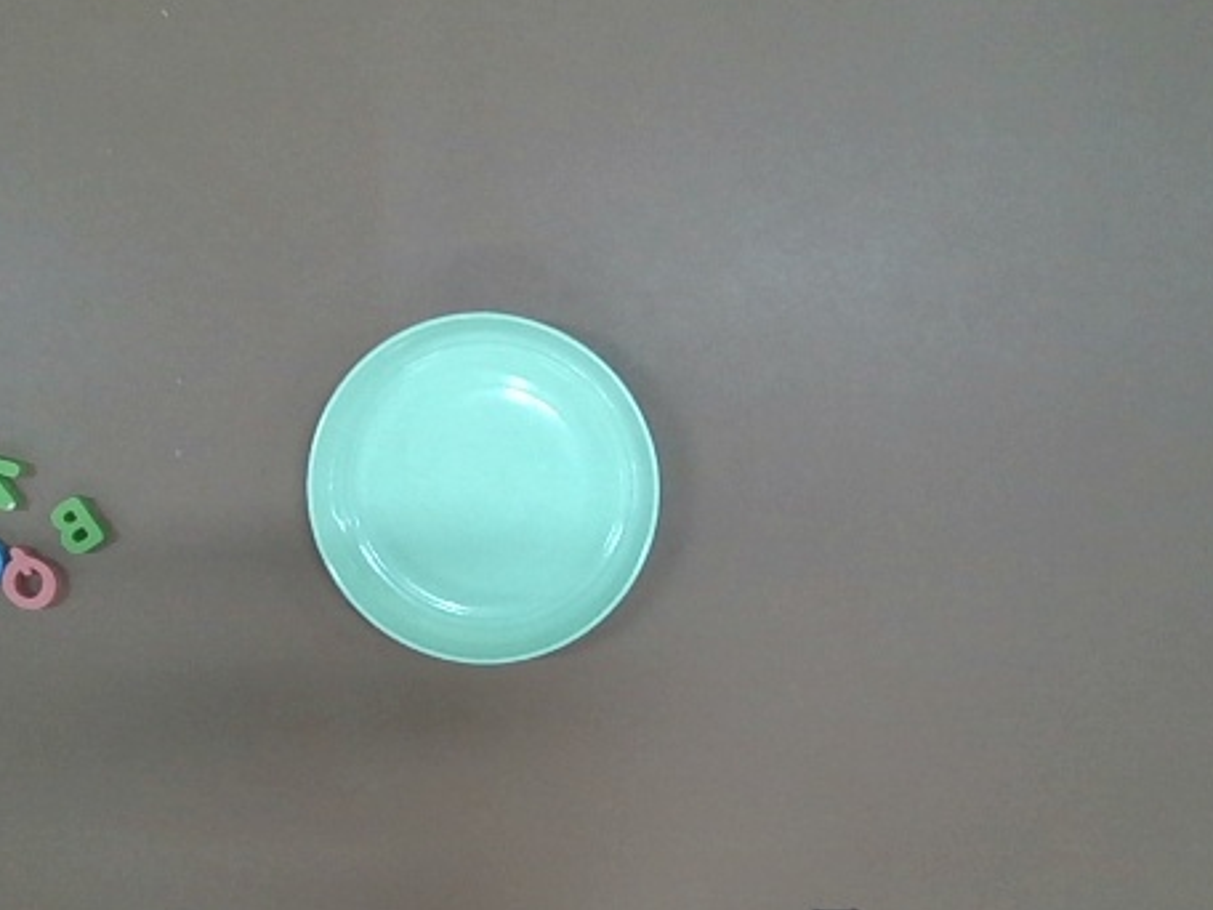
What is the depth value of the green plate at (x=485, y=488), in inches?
23.6 inches
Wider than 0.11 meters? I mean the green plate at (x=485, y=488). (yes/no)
yes
